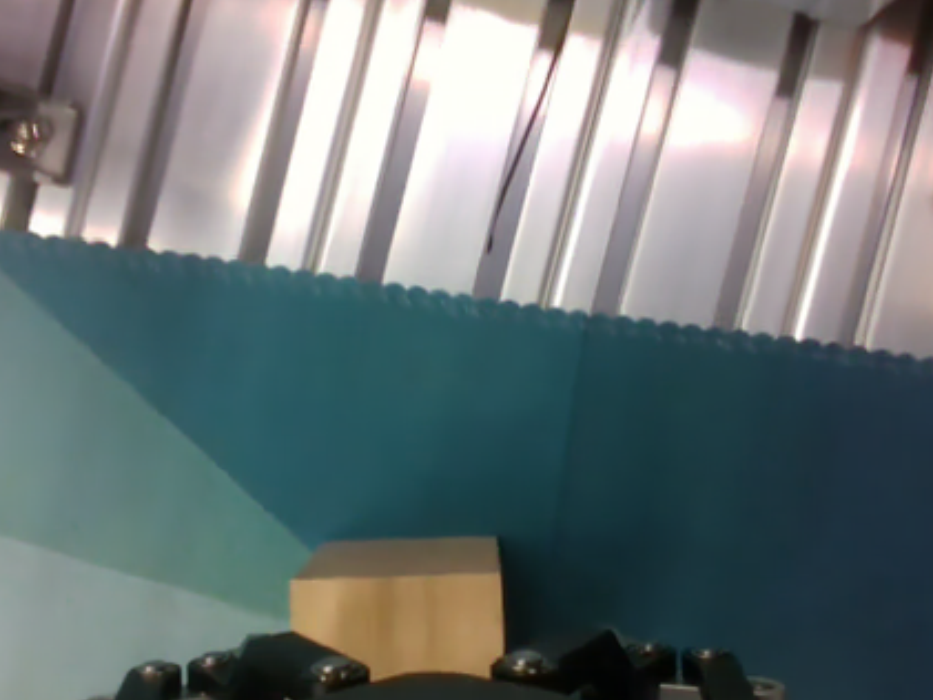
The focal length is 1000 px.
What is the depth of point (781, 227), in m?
0.332
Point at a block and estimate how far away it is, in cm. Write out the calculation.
Location: (393, 601)
Endpoints: (291, 612), (501, 606)
Size in the image = sqrt((501 - 291)**2 + (612 - 606)**2) = 210 px
True size ~ 5.8 cm
Distance from the camera = focal length * true size / size in the image = 1000 * 5.8 / 210 = 27.6 cm
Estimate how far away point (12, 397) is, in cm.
33.6
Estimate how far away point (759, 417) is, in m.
0.330
